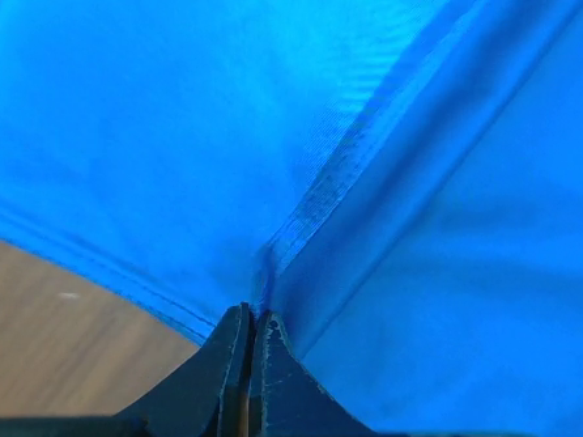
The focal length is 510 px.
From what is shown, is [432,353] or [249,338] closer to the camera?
[249,338]

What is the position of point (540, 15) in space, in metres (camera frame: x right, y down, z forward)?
(0.067, -0.055, 0.139)

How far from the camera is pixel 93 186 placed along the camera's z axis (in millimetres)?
158

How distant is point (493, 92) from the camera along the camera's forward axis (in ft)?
0.472

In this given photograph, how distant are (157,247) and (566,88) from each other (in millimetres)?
130

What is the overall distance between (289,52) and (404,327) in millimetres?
92

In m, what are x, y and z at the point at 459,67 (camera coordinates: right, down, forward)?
(0.047, -0.042, 0.144)

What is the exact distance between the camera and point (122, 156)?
0.155 metres

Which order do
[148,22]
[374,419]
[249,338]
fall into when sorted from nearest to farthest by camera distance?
[249,338], [148,22], [374,419]

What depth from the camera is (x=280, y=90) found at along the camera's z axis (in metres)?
0.150

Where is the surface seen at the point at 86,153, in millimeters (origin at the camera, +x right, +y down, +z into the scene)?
(-63, -20, 155)

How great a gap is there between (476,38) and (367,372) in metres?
0.107

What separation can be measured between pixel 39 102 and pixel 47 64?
1.1 cm

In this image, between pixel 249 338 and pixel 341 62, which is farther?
pixel 341 62

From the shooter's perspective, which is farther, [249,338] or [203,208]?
[203,208]

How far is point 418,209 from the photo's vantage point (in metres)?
0.153

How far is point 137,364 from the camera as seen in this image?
0.175 m

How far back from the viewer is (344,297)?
0.522 feet

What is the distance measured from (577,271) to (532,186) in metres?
0.032

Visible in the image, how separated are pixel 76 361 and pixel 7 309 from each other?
0.030 meters

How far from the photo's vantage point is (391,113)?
14.9cm

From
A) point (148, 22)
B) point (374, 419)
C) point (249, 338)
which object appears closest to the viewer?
point (249, 338)

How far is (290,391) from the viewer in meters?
0.085
